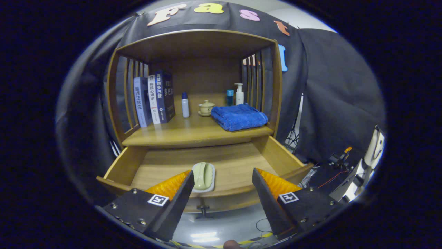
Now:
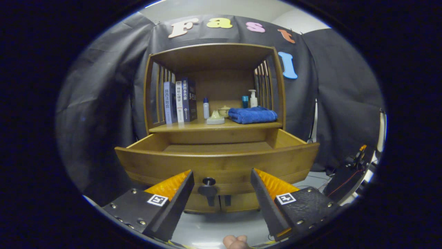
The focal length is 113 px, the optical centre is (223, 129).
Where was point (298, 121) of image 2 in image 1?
[283, 115]
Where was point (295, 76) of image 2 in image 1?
[286, 68]
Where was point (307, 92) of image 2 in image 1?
[296, 86]
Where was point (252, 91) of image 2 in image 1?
[238, 85]
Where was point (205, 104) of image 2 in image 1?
[184, 100]
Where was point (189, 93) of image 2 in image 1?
[164, 89]
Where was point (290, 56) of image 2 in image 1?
[282, 47]
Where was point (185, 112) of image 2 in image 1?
[161, 112]
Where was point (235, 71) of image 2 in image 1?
[220, 59]
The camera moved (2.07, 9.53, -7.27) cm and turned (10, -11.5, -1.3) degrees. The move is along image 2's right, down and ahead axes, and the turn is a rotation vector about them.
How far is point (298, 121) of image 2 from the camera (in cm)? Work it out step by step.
In image 1: (283, 115)
Lens distortion: too large to triangulate
Estimated depth ≈ 79.5 cm
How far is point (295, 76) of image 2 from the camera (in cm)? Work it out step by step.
In image 1: (286, 68)
Lens distortion: too large to triangulate
Estimated depth ≈ 70.2 cm
